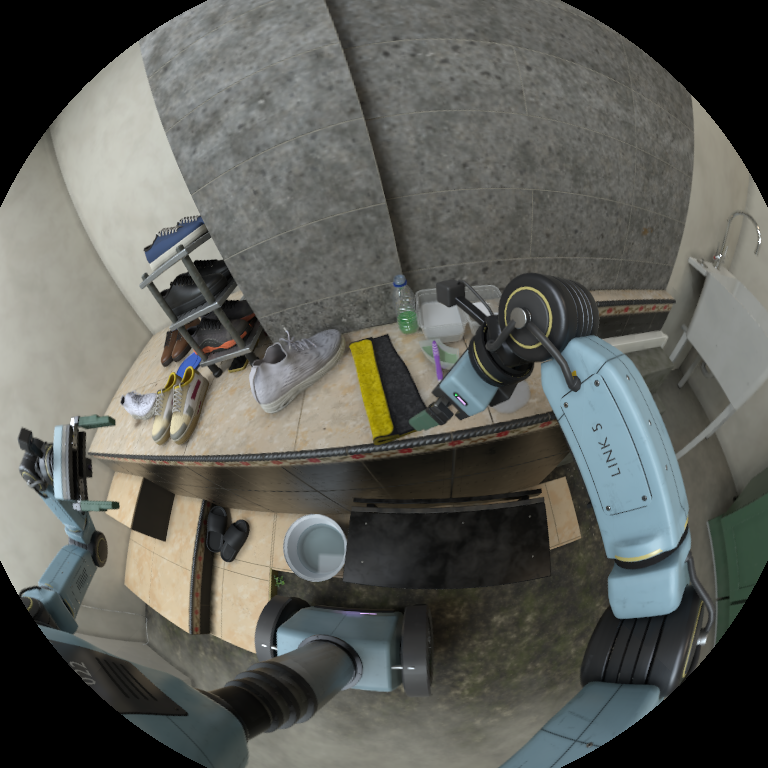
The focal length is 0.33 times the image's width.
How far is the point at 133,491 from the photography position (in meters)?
0.788

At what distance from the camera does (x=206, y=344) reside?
0.680 meters

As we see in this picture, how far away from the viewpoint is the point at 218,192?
0.366 meters

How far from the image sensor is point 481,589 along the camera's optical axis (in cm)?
69.6

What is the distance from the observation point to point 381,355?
0.614 meters

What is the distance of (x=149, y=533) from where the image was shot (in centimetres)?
74.9

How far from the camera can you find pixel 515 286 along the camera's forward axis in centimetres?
16.4

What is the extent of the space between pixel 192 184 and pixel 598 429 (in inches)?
30.68

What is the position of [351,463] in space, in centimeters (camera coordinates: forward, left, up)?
(53.7, 7.1, -17.4)

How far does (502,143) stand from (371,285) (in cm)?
48.9

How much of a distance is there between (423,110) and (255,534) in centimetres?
159.8

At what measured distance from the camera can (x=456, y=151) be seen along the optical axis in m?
0.373

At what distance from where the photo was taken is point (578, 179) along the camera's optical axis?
0.363 m

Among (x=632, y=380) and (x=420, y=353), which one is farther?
(x=420, y=353)

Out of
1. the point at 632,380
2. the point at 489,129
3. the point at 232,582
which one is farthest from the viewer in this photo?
the point at 232,582

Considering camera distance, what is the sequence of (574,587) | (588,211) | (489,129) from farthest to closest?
1. (574,587)
2. (588,211)
3. (489,129)

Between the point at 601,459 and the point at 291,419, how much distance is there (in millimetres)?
563

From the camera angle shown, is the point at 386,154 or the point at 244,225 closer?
the point at 386,154

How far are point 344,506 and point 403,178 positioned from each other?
1023 millimetres

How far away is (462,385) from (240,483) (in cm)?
77.6

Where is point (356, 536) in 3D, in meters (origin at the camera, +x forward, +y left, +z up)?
(0.600, 0.074, -0.411)

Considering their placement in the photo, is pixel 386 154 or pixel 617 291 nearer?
pixel 386 154

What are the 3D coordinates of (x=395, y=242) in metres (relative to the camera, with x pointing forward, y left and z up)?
(0.555, -0.028, 0.345)
